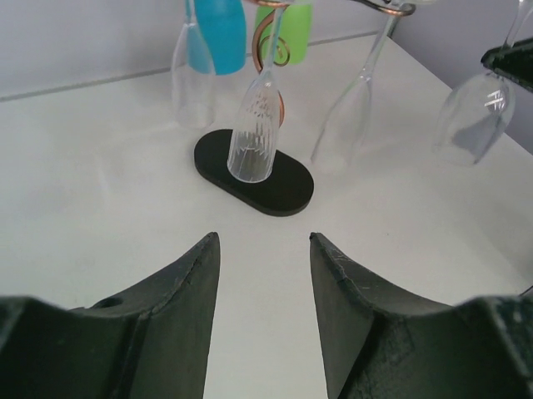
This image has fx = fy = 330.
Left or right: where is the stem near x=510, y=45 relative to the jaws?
Right.
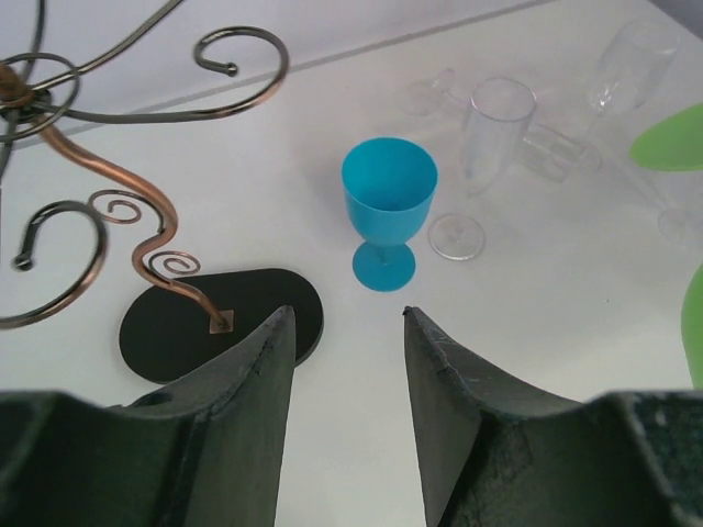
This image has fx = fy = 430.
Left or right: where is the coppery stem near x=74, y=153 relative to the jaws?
Left.
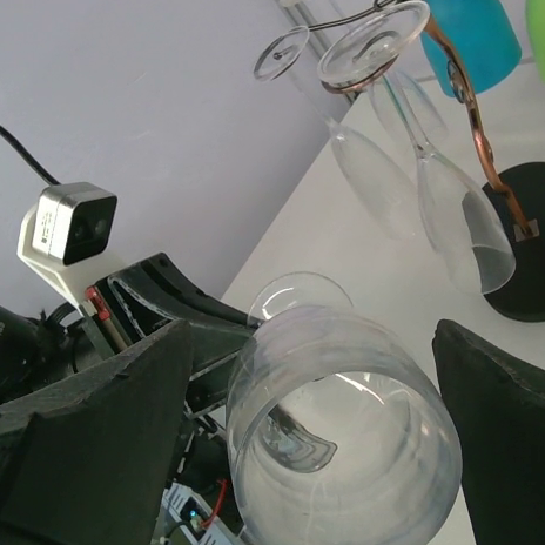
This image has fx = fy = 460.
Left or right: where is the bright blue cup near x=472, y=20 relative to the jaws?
Right.
